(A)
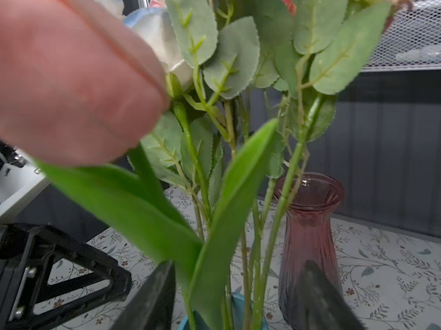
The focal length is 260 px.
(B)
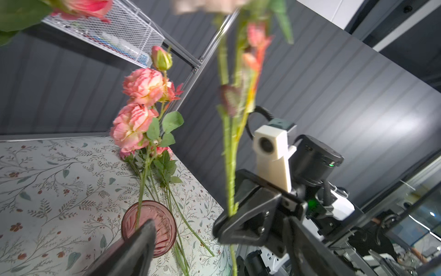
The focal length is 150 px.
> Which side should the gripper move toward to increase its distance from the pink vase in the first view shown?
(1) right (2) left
(2)
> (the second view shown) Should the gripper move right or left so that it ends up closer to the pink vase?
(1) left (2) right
(1)
